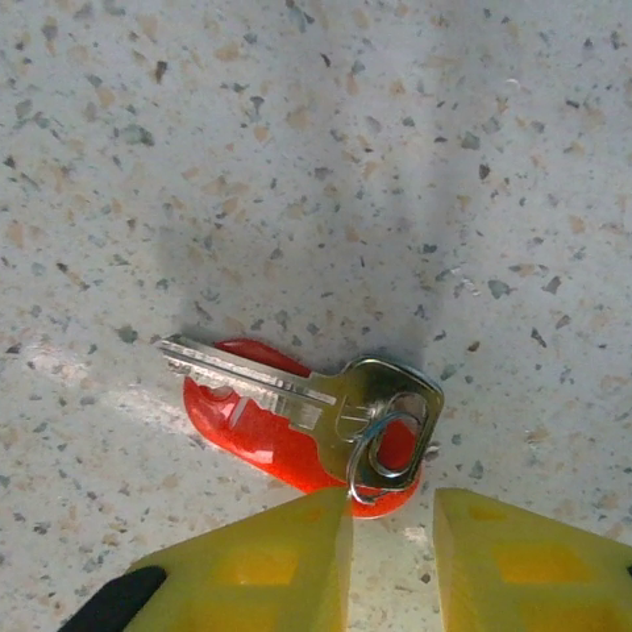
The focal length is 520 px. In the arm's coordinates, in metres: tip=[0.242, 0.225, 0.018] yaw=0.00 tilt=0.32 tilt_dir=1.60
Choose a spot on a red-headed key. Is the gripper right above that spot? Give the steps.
Red-headed key: at (354, 428)
Spot straight below the gripper: (392, 499)
Offset right in the image ≈ -0.007 m
Offset up in the image ≈ 0.015 m
Image right, in the arm's axes = (cos(yaw), sin(yaw)) = (cos(0.00), sin(0.00)) = (1.000, 0.000)
Image up, in the arm's axes = (-sin(yaw), cos(yaw)) = (0.000, 1.000)
Move = offset right × image right + offset up × image up = -0.007 × (1.000, 0.000) + 0.015 × (0.000, 1.000) = (-0.007, 0.015) m
Target = tip + move = (0.242, 0.225) + (-0.007, 0.015) = (0.235, 0.240) m
Distance to move = √((-0.007)² + 0.015²) = 0.017 m
Lined up (within 0.02 m)? 0.017 < 0.02, so yes
